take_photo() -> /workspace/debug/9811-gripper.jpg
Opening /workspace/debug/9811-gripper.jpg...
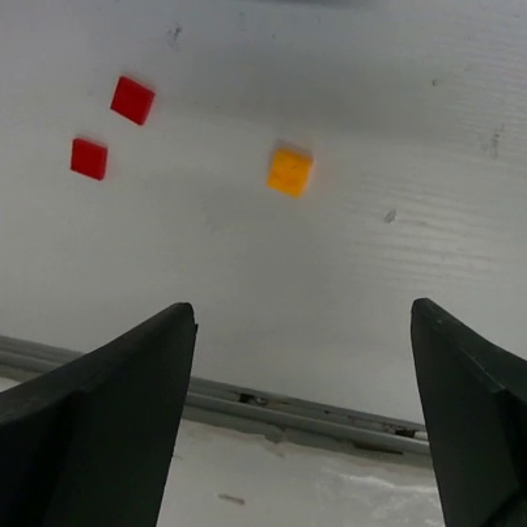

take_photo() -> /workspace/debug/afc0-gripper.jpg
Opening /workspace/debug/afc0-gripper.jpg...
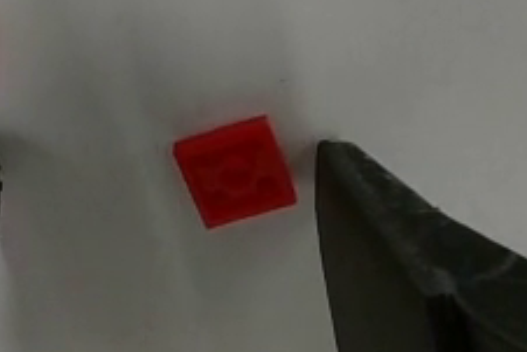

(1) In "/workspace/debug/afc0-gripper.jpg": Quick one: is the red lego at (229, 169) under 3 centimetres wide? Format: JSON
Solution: {"estimate": true}
